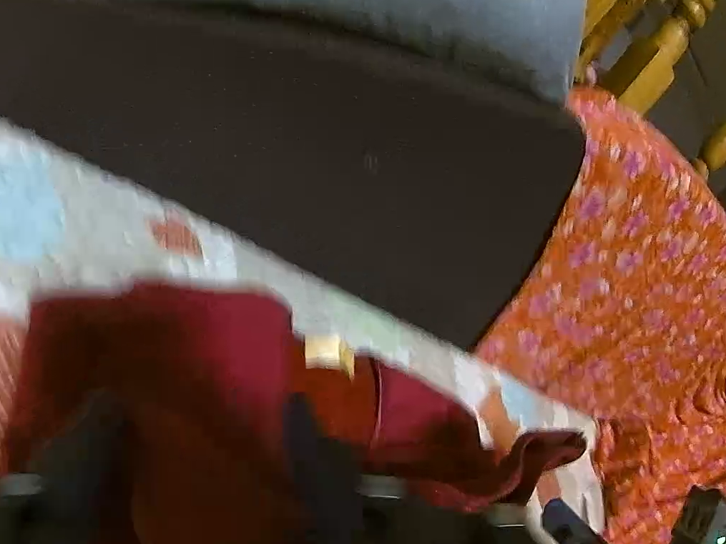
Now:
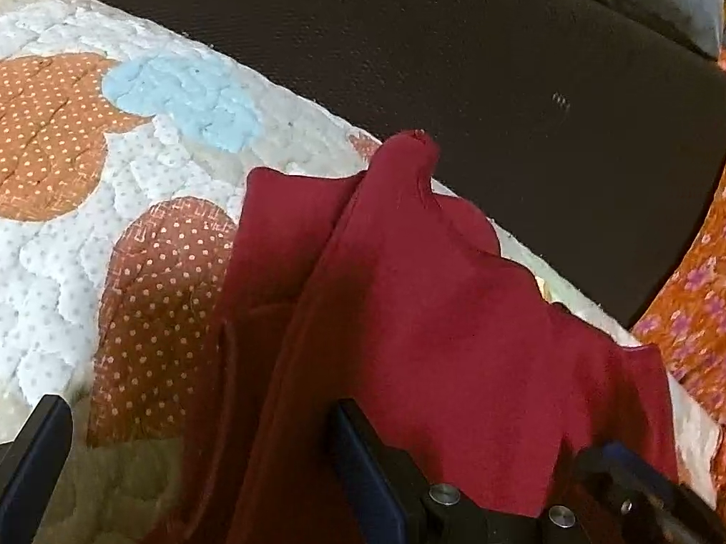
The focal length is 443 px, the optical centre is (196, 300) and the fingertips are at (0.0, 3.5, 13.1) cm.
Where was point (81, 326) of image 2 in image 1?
out of view
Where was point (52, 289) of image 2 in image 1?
out of view
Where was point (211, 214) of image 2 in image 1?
[8, 323]
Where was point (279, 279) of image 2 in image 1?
[62, 376]
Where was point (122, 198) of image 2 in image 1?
out of view
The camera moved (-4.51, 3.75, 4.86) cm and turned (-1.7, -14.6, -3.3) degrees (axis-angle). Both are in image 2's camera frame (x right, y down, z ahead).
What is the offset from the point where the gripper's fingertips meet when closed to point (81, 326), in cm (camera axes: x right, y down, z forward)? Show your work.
In image 1: out of view, so can't triangulate
Depth by eye: about 14.3 cm
Right of the camera = (x - centre x) * depth / focal length = (81 - 196) * 14.3 / 443 = -3.7 cm
Down from the camera = (y - centre y) * depth / focal length = (326 - 300) * 14.3 / 443 = 0.8 cm
From the fingertips = (right, down, depth) - fingertips = (-3.7, 0.8, 14.3) - (0.0, 3.5, 13.1) = (-3.7, -2.7, 1.2) cm
Between the fingers? no
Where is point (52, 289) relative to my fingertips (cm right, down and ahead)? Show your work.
In image 1: out of view, so can't triangulate
Depth by eye: about 14.5 cm
Right of the camera: about -4.9 cm
Down from the camera: about -0.3 cm
From the fingertips = (right, down, depth) - fingertips = (-4.9, -0.3, 14.5) - (0.0, 3.5, 13.1) = (-4.9, -3.8, 1.4) cm
Between the fingers? no
